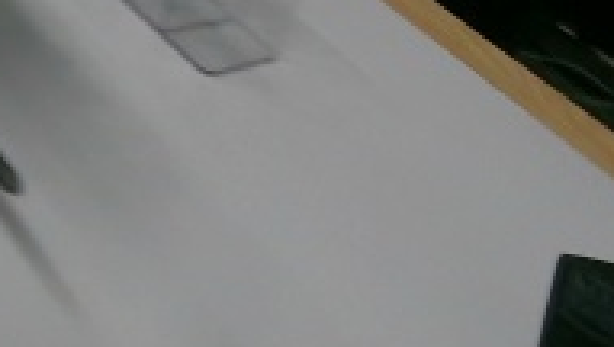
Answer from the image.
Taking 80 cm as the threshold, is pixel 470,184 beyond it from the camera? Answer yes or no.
no
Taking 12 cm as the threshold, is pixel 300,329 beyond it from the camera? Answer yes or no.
yes
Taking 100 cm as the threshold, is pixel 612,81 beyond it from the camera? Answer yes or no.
yes
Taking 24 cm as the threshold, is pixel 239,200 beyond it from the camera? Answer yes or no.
yes
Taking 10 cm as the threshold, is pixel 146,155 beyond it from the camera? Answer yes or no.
yes
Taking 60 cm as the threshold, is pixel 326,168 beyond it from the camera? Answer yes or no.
no
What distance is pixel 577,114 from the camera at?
The depth of pixel 577,114 is 55.1 cm.
